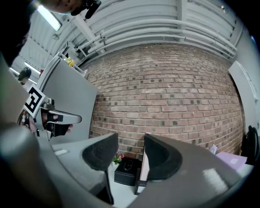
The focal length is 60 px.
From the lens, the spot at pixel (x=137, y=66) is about 73.1 cm away.
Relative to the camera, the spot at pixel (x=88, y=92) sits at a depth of 56.2 cm.
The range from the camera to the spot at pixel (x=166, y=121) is 45.3 cm.
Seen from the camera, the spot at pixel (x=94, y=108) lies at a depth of 70.8 cm.
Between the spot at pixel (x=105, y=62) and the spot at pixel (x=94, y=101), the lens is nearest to the spot at pixel (x=94, y=101).
